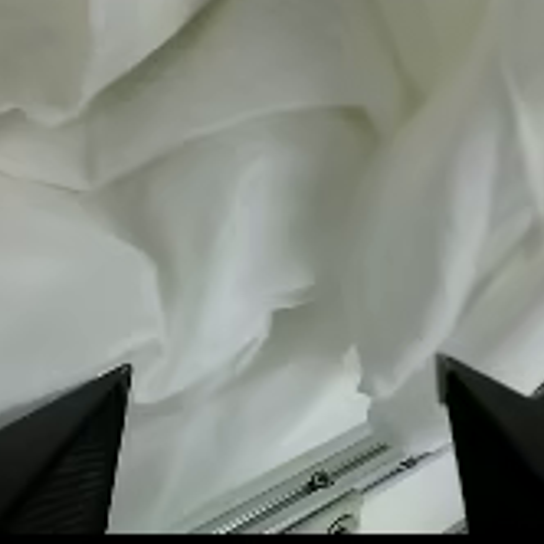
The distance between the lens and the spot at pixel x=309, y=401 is 0.331 m.
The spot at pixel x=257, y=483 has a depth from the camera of 0.338 m.
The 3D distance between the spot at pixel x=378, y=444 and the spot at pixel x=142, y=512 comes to 0.136 m.
